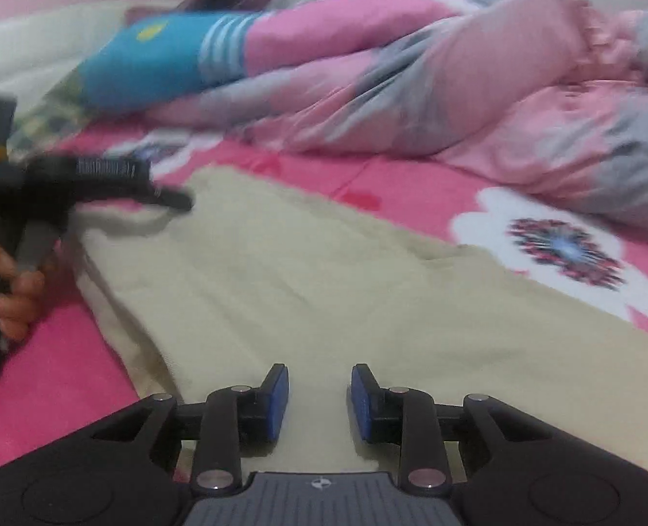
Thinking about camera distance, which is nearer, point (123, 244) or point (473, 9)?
point (123, 244)

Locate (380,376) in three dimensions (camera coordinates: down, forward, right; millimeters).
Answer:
(46, 142, 23)

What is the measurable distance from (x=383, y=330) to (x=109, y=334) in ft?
0.463

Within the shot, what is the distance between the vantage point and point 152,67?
0.526m

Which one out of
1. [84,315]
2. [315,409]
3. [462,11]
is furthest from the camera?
[462,11]

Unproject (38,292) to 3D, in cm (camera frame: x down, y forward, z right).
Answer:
(1.6, 19.2, -19.5)

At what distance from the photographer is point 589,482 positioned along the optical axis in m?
0.044

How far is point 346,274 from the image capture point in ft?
0.652

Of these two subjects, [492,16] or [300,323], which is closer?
[300,323]

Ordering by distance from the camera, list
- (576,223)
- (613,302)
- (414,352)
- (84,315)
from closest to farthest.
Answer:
(414,352), (84,315), (613,302), (576,223)

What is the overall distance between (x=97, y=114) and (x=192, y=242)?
0.748m

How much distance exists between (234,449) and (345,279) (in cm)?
13.7

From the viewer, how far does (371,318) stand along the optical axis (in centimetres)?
17.1

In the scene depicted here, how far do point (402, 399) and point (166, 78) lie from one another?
64.1 cm

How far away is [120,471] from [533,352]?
17.4 centimetres

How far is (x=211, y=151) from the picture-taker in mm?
511

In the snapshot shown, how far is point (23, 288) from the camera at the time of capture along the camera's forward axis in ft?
0.584

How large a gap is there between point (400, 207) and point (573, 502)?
0.339 meters

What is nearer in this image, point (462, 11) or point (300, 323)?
point (300, 323)

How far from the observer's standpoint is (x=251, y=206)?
11.14 inches

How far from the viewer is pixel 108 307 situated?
17.8 centimetres

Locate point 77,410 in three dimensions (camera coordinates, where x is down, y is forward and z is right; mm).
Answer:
(73, 143, -126)

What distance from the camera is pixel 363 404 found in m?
0.104
